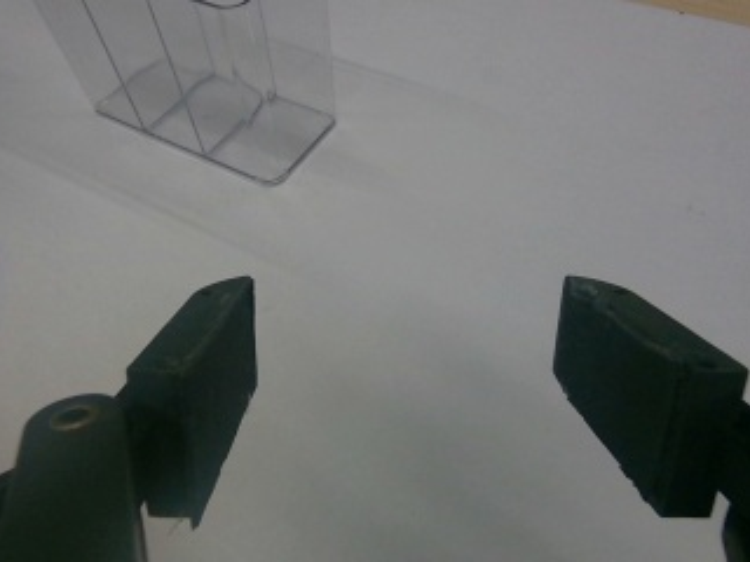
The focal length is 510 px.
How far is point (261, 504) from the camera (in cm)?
16.4
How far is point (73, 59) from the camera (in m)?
0.25
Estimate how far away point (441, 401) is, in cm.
18.2
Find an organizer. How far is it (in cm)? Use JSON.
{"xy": [205, 71], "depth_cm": 20.2}
